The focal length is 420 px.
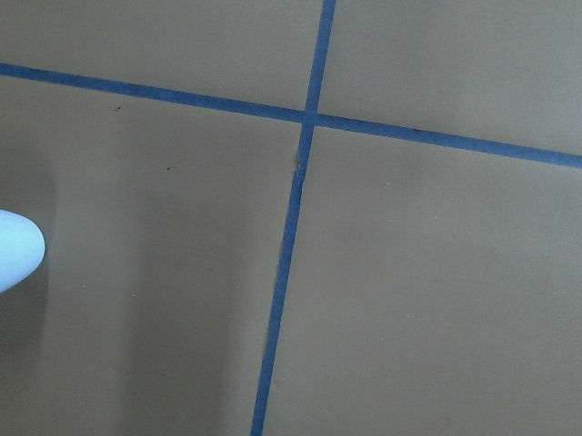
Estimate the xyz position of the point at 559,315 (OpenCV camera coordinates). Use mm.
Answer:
(224, 83, 351)

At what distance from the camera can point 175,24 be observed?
34.6 cm

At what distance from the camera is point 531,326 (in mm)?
352

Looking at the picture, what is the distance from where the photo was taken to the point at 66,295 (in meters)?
0.359

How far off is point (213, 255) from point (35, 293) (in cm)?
15.7

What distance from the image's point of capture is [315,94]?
0.346 meters

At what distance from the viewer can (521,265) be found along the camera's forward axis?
1.146 ft

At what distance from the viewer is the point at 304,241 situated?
0.352 metres

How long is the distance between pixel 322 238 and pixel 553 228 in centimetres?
19.1

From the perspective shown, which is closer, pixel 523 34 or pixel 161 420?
pixel 523 34

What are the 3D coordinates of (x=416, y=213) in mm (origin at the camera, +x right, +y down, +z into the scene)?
(103, -3, 349)

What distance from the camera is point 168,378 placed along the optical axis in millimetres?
360

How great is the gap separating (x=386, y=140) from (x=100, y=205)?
0.803 ft

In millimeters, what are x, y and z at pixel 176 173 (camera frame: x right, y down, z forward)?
(-96, -36, 352)

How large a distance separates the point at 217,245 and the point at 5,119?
0.681 feet

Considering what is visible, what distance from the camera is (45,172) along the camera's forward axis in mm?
354

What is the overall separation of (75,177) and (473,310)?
0.351 m

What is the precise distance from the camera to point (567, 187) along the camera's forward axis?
1.133 ft

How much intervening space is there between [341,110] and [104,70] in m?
0.200
